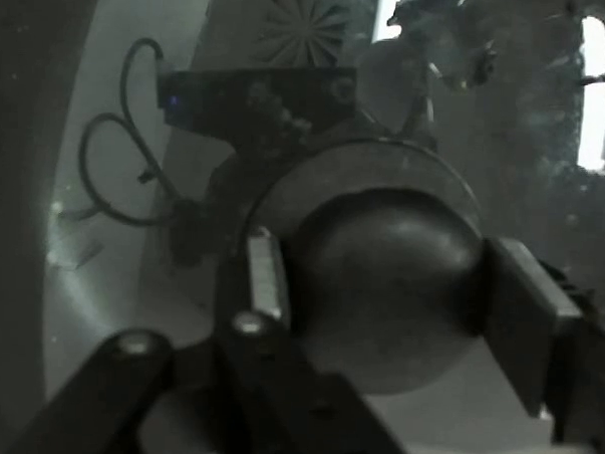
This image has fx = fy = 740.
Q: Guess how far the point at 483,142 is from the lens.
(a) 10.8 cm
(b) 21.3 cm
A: b
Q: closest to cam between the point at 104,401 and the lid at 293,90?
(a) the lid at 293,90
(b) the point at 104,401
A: b
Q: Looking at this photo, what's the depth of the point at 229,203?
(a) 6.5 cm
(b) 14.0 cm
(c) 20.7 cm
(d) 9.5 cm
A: c
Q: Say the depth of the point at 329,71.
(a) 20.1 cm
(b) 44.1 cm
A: a
